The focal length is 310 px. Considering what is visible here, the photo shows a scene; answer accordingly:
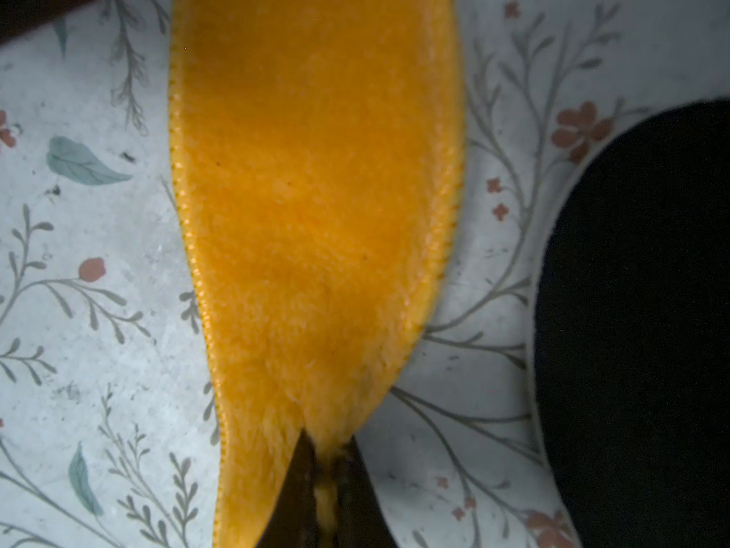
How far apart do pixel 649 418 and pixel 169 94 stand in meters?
0.147

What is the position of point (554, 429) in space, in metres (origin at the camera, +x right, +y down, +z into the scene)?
(0.047, 0.037, 0.084)

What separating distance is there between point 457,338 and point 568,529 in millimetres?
60

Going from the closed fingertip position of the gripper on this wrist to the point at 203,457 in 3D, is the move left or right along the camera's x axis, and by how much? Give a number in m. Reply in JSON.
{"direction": "left", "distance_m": 0.045}

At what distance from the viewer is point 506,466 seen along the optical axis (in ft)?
0.308

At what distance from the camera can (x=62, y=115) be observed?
0.282 ft

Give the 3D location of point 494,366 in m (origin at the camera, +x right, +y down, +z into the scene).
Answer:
(0.035, 0.024, 0.090)

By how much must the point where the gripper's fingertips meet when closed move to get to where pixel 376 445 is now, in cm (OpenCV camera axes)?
(1.4, 0.0, 0.0)

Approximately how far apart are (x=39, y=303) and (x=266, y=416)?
0.295ft

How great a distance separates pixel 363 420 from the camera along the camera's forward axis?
92 mm

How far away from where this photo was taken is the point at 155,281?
0.092 m

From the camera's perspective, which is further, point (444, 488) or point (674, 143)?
point (444, 488)

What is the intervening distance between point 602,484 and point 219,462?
109mm

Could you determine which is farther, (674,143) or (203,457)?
(203,457)

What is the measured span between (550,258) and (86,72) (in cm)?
14.0

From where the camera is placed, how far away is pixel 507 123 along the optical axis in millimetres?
80

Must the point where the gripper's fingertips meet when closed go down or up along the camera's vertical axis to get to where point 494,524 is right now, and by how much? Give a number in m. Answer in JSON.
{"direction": "down", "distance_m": 0.020}

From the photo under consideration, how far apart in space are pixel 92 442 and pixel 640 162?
180 millimetres

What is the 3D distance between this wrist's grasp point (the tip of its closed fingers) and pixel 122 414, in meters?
0.075

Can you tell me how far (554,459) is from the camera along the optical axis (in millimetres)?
85

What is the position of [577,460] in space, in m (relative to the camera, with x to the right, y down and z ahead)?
(0.052, 0.043, 0.084)

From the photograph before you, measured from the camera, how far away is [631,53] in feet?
0.253

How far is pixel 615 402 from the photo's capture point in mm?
82

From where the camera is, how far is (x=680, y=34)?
76mm
